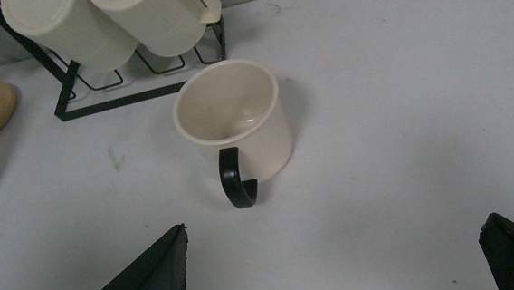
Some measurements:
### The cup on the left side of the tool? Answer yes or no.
yes

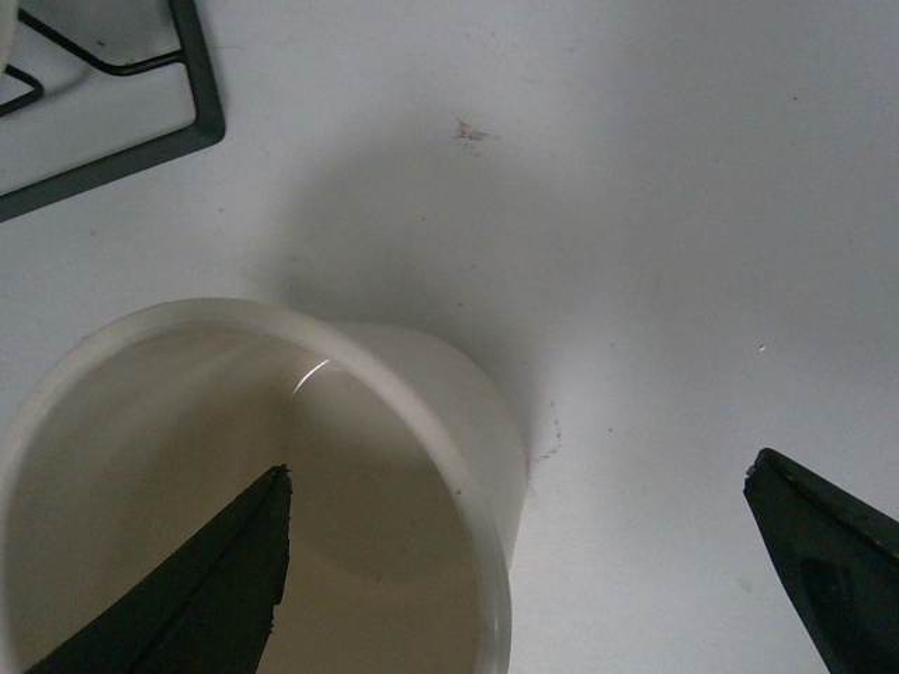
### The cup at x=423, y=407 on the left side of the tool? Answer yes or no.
yes

